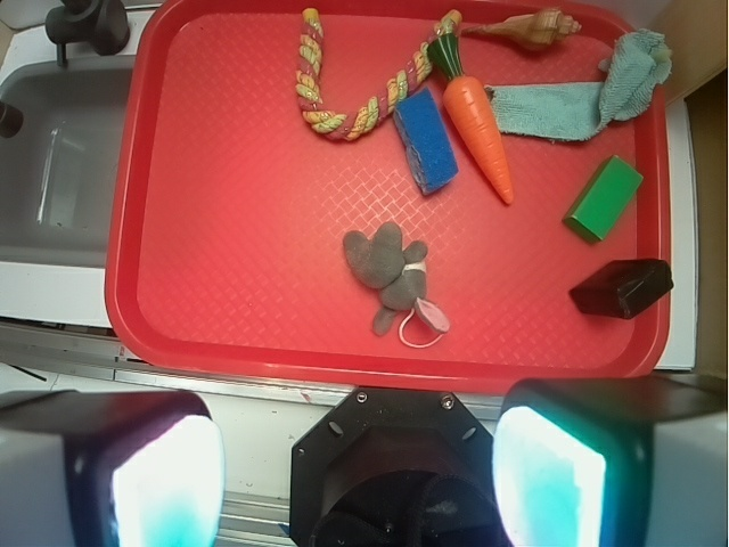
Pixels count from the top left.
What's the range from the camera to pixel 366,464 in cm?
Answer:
Approximately 21.0 cm.
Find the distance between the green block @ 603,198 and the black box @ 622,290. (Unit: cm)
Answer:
Looks like 7.6 cm.
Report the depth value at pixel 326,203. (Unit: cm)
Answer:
Maybe 28.4 cm.
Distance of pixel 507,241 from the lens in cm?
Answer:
It's 27.8 cm away.
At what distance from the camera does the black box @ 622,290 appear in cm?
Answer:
22.5 cm or so.
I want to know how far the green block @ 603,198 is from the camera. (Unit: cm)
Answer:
26.1 cm, roughly.
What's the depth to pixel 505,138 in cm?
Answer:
Pixel 505,138 sits about 28.2 cm away.
